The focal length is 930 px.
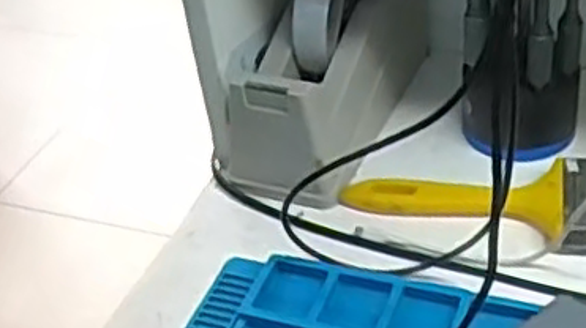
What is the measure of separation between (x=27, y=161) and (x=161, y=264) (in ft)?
4.821

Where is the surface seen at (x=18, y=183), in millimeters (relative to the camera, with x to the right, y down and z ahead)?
(-560, 41, 1944)

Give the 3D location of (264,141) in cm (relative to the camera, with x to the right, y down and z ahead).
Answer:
(-1.8, -1.5, 60.5)

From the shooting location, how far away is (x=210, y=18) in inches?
22.97

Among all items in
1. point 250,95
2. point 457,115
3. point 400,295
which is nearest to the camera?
point 400,295

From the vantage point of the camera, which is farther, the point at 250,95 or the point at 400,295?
the point at 250,95

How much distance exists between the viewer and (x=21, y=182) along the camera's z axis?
1946mm

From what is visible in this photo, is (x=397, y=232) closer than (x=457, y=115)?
Yes

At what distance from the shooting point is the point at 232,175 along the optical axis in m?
0.631

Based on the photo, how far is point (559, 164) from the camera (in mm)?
591

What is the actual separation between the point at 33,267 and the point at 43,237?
56mm

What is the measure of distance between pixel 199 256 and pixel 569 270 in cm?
22.7

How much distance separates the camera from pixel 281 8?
0.660 metres

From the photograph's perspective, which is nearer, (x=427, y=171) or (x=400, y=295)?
(x=400, y=295)

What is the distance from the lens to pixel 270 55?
2.087 ft

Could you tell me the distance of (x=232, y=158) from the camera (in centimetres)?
62.5

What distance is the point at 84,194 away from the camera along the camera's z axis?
2.009 meters

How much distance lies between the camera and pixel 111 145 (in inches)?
82.20

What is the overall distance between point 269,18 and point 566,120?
21.8cm

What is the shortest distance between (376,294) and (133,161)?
1.613m

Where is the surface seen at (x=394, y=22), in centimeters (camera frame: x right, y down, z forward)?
(7.2, -10.1, 66.2)

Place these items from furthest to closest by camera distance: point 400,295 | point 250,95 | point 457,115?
point 457,115
point 250,95
point 400,295

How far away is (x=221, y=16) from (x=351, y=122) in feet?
0.353
